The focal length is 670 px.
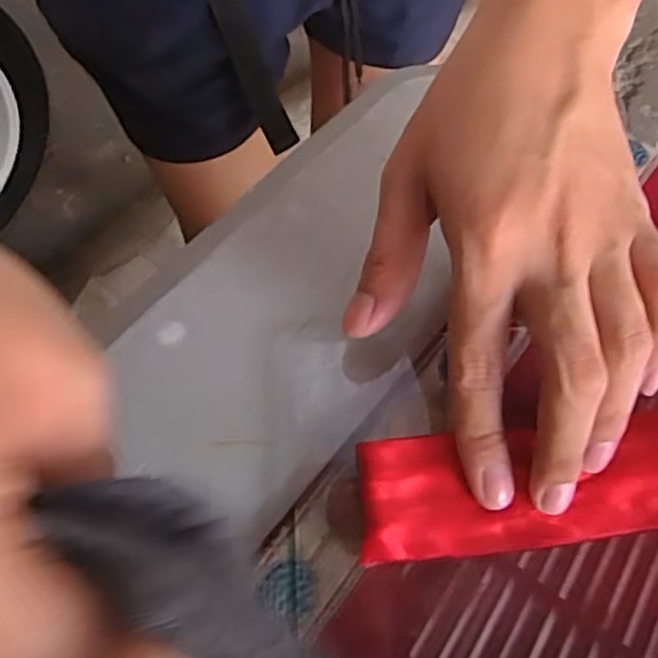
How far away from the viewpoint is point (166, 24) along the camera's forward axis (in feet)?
1.478

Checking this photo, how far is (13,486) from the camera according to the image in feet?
0.457

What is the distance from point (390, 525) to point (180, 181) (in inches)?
16.13

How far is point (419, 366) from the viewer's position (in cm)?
26.3

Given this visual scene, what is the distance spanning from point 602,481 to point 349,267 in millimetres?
129

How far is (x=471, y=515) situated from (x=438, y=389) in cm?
4.8

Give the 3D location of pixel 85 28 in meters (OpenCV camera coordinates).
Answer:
(-0.162, -0.206, 0.462)

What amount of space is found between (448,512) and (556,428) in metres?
0.049

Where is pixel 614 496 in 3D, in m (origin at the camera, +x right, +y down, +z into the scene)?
(0.100, 0.057, 0.230)

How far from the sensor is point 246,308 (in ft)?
0.925

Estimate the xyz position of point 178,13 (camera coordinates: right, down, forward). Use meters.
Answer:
(-0.098, -0.212, 0.446)

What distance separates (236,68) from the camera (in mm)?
487

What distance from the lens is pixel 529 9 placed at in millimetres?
216

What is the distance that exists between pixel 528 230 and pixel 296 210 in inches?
5.15

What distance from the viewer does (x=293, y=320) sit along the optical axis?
0.278 m

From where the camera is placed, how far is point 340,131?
333 mm

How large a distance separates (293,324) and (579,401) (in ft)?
0.398

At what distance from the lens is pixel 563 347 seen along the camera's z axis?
200mm
